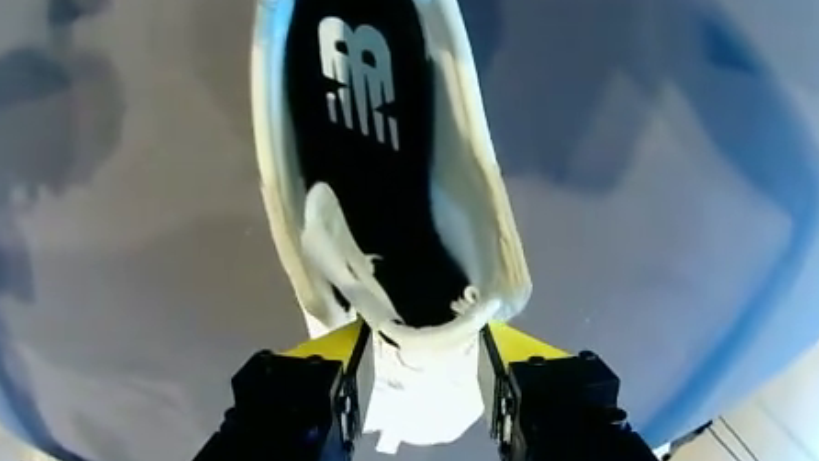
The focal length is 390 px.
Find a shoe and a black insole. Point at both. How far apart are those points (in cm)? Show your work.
Shoe: pixel (359, 140), depth: about 16.5 cm
Black insole: pixel (359, 76), depth: about 15.4 cm
Difference across the image: about 2.6 cm
Depth difference = 16.5 - 15.4 = 1.1 cm
Distance = sqrt(difference across the image^2 + depth difference^2) = sqrt(2.6^2 + 1.1^2) = 2.8 cm
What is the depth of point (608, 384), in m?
0.075
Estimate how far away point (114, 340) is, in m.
0.214
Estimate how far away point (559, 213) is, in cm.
23.5
